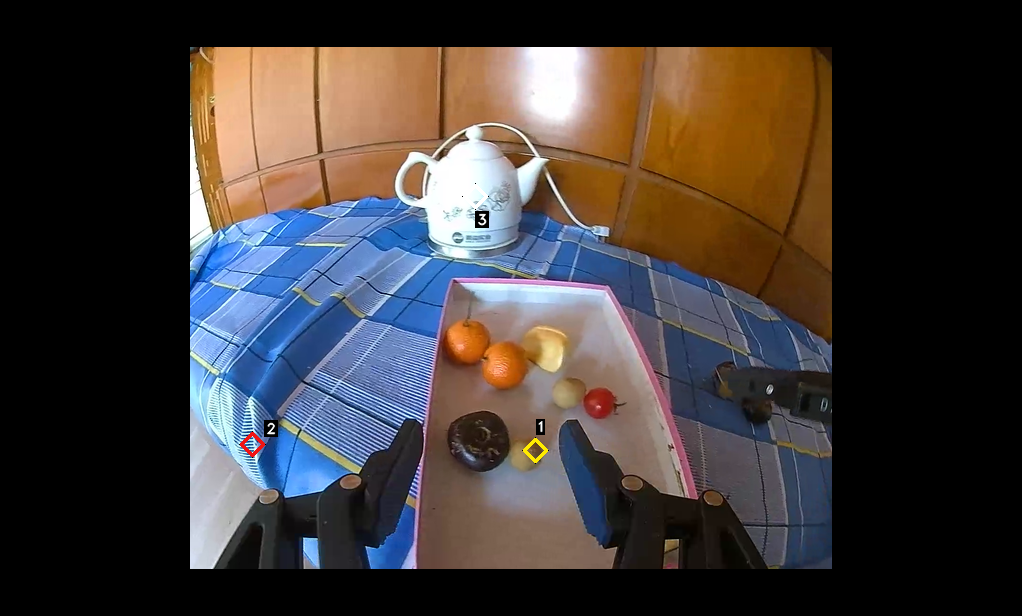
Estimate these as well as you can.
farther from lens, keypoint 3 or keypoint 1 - keypoint 3
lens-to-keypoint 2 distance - 159 mm
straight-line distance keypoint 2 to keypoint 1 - 246 mm
